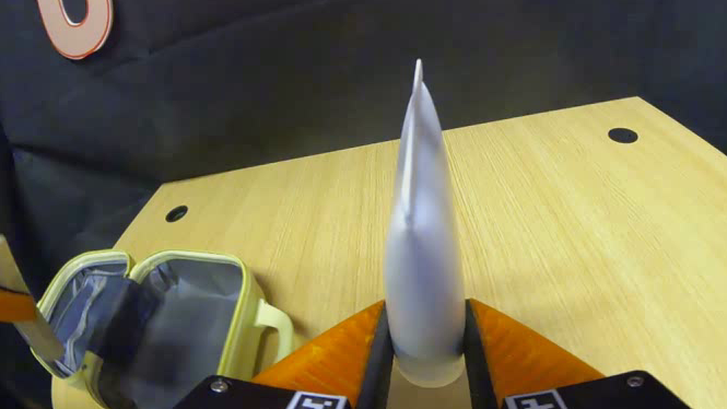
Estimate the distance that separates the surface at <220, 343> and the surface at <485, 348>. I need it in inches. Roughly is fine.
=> about 13 in
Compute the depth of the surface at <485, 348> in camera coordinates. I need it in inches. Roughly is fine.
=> about 4 in
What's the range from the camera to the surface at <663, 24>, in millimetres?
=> about 386 mm
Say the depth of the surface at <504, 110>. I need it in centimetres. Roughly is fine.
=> about 58 cm
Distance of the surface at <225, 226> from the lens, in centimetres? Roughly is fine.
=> about 57 cm
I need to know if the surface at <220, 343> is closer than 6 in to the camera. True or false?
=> false
